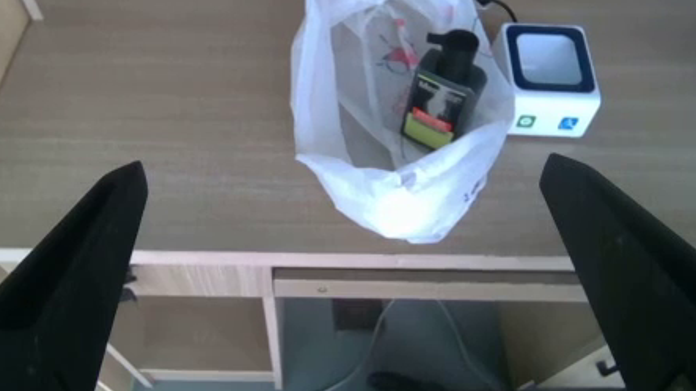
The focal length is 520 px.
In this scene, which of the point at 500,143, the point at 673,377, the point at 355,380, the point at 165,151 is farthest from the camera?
the point at 355,380

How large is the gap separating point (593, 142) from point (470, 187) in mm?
213

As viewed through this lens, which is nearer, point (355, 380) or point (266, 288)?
point (266, 288)

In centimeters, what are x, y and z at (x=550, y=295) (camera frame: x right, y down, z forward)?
(23.3, 11.7, 63.1)

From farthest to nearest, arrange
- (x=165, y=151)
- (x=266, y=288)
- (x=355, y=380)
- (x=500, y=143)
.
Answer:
(x=355, y=380), (x=266, y=288), (x=165, y=151), (x=500, y=143)

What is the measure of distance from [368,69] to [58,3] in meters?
0.404

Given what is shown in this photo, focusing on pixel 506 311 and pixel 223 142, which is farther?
pixel 506 311

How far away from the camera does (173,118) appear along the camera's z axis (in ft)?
1.779

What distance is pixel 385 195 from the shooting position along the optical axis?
405mm

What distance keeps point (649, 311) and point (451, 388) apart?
1076 millimetres

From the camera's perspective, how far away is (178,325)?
3.285 ft

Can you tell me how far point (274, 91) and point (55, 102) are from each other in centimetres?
24.0

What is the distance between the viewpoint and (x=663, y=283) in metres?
0.093

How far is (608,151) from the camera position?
0.589 metres

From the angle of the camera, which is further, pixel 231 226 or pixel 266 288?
pixel 266 288

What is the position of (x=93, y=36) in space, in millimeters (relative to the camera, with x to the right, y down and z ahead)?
(-309, -192, 600)

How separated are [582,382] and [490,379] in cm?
18.3

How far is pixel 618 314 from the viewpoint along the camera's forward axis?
105 mm

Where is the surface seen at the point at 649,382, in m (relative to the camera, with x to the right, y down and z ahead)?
(0.052, 0.033, 0.096)

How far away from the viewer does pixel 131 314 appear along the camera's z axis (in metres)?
0.923

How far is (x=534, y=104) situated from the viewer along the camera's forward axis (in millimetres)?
544

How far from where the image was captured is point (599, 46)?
0.678 m

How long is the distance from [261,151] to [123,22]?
0.887 feet
